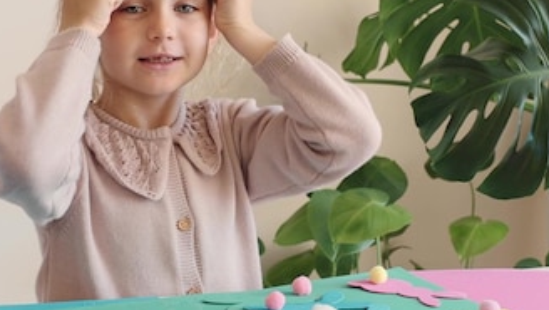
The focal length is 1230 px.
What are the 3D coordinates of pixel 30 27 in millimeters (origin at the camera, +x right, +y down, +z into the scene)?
(-435, -227, 2185)

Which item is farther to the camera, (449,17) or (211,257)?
(449,17)

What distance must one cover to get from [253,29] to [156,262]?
278mm

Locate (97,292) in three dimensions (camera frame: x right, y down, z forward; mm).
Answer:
(-184, 143, 1285)

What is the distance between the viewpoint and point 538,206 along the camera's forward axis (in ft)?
9.02

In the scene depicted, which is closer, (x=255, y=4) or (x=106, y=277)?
(x=106, y=277)

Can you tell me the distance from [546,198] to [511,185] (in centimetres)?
103

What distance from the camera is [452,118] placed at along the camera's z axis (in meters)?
1.69

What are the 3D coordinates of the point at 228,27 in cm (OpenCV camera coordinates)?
(-5, -14, 134)

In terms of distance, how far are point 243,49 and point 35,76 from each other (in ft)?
0.78

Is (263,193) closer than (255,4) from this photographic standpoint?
Yes

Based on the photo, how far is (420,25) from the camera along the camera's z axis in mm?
2210

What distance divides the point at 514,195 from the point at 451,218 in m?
1.01

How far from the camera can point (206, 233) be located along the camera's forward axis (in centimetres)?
133

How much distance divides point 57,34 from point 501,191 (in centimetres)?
68

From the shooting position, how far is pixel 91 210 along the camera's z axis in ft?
4.26

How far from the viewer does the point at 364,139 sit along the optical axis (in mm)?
1362

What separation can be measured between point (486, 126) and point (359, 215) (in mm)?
364

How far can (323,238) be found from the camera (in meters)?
2.04

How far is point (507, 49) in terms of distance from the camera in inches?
67.4

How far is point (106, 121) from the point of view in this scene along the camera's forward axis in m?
1.36
